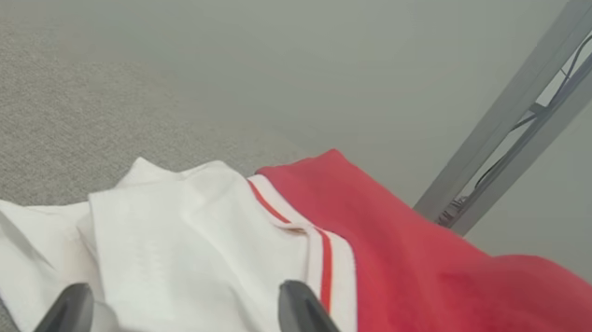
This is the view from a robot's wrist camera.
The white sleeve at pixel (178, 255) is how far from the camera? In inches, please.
Depth: 5.0 in.
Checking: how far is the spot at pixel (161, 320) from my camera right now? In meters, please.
I'd estimate 0.112 m.
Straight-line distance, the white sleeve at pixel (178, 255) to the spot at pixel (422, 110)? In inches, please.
Somewhere around 19.1 in.
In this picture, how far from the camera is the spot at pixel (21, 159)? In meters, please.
Around 0.184 m.
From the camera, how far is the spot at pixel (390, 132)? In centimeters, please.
Maybe 59.2 cm.
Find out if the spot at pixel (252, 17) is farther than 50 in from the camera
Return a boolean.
False
